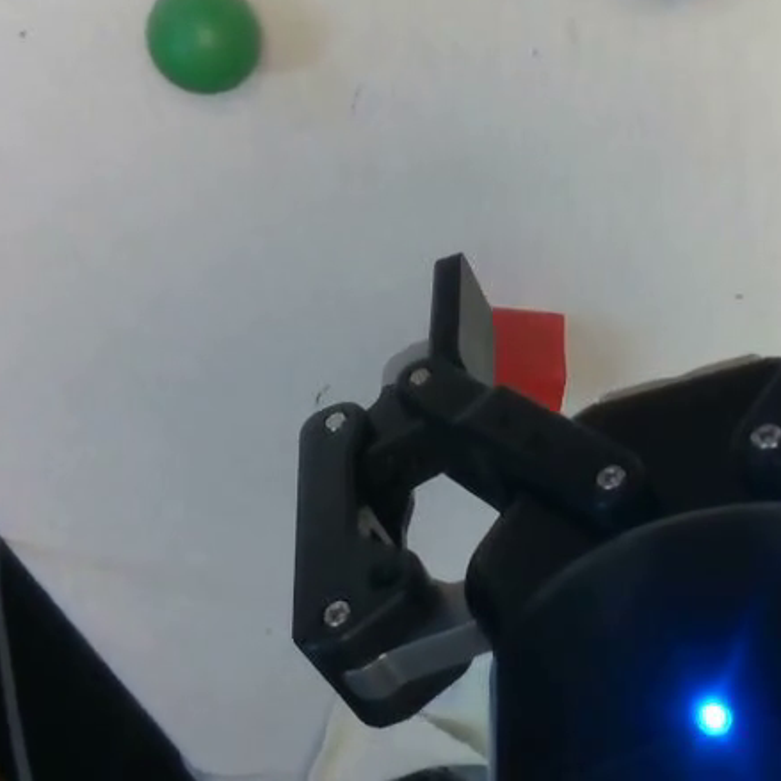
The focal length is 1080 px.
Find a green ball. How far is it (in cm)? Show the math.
Location: (203, 34)
Edges: (146, 36), (262, 36)
Size in pixels = 262 - 146 = 116 px
True size ≈ 4.3 cm
Depth = focal length · true size / size in pixels = 1080 · 4.3 / 116 = 40.0 cm
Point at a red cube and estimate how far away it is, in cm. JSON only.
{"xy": [531, 356], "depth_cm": 51.4}
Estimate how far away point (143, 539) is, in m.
0.66
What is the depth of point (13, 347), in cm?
56.3
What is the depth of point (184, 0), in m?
0.41
